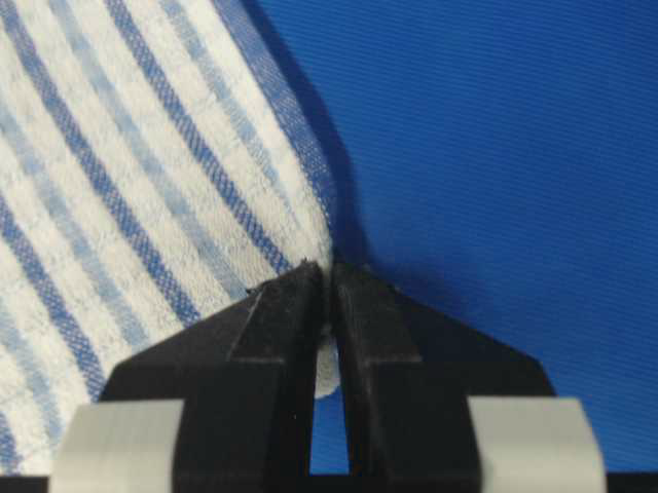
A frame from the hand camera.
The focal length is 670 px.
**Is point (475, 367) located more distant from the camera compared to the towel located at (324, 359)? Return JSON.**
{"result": false}

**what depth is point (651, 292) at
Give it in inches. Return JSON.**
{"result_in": 6.5}

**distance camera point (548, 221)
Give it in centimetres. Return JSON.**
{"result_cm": 16.6}

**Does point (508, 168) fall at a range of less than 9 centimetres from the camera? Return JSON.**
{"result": false}

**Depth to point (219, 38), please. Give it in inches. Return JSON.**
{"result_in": 6.6}

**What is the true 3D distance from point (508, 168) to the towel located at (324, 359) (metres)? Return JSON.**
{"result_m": 0.067}

